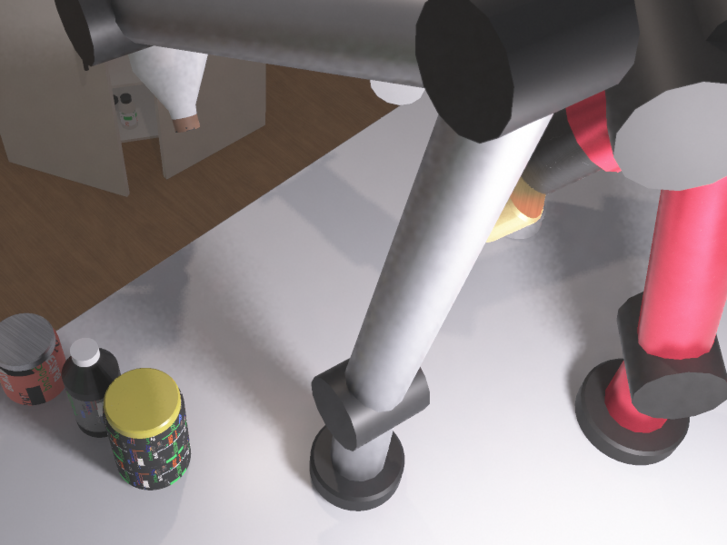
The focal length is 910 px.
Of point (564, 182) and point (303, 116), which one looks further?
point (303, 116)

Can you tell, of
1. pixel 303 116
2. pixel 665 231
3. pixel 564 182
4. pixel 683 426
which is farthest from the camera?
pixel 303 116

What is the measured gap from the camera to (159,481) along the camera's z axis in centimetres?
103.9

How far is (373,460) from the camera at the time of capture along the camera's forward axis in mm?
1013

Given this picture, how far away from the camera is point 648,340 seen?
3.265 ft

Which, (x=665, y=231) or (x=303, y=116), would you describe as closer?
(x=665, y=231)

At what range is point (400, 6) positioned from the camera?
21.24 inches

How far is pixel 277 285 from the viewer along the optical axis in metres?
1.253

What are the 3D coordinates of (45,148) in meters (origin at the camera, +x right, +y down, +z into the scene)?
(-0.831, -0.325, 2.372)

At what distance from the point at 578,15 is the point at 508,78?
5.5 centimetres

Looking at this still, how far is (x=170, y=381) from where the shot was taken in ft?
3.232

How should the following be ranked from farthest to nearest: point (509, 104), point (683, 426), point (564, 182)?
point (683, 426), point (564, 182), point (509, 104)

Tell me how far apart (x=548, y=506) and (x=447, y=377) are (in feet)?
0.679

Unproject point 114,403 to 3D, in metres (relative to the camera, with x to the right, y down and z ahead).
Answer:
(-0.264, 0.139, 0.963)

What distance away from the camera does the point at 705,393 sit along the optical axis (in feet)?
3.320

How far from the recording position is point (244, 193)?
2.477m

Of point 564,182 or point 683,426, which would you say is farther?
point 683,426

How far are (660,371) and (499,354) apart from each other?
269 mm

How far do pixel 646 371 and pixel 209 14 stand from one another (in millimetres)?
623

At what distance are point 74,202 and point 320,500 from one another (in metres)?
1.582

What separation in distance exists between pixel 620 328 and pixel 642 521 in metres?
0.236

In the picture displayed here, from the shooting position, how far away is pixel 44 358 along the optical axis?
41.45 inches

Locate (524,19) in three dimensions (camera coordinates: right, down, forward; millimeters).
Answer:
(84, -131, 470)
